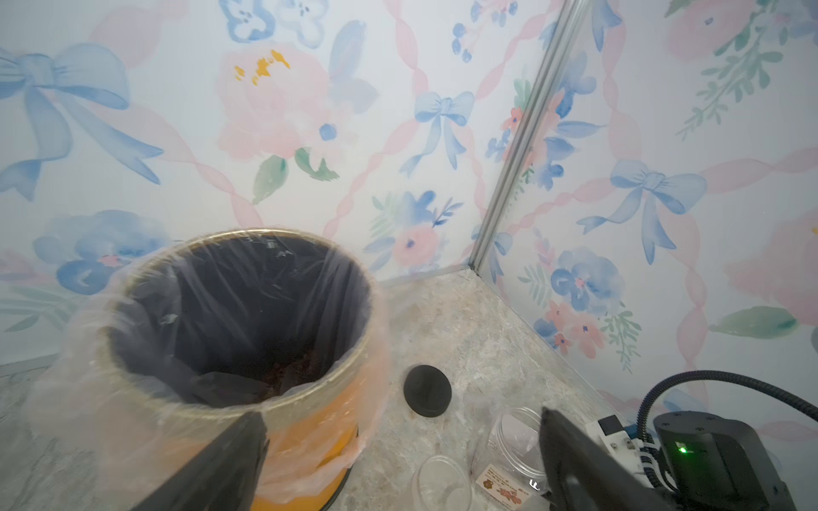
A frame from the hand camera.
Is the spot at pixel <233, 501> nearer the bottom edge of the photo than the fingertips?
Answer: Yes
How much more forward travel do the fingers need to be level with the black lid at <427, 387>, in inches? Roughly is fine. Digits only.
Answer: 12
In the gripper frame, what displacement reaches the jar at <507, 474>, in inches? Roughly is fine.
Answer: 6 right / 13 down / 7 forward
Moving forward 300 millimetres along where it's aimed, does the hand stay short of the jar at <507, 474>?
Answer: No
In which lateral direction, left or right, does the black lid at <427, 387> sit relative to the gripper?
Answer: right
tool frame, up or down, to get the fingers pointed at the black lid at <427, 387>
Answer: down
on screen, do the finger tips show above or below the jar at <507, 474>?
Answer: Above
